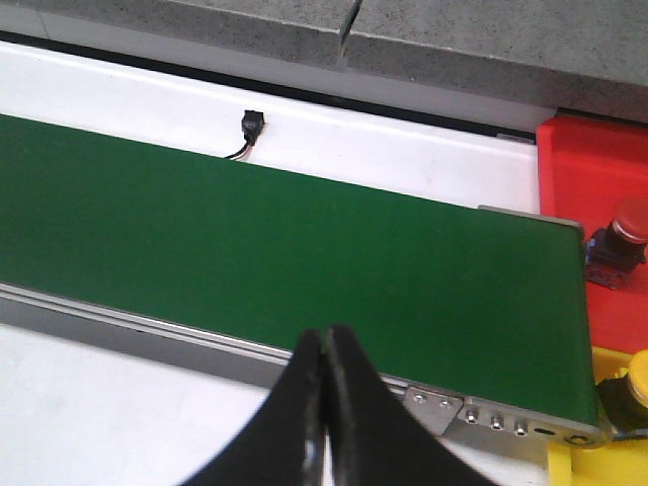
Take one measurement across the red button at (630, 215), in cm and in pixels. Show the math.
Actual span: about 3.3 cm
Edge pixels: (630, 197), (630, 240)
Span in pixels = 240 - 197 = 43 px
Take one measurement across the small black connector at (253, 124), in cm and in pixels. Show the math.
Actual span: about 3.7 cm
Edge pixels: (253, 110), (253, 145)
Span in pixels = 145 - 110 = 35 px
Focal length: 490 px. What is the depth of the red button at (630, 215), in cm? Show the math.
Depth = focal length * actual span / span in pixels = 490 * 3.3 / 43 = 37.6 cm
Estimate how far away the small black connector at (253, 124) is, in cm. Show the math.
Depth = focal length * actual span / span in pixels = 490 * 3.7 / 35 = 51.8 cm
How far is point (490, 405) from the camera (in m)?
0.28
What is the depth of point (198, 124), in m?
0.51
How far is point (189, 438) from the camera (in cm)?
33.2
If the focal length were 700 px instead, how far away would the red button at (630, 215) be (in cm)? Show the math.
Depth = focal length * actual span / span in pixels = 700 * 3.3 / 43 = 53.7 cm
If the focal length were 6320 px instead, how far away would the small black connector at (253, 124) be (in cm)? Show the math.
Depth = focal length * actual span / span in pixels = 6320 * 3.7 / 35 = 668.1 cm
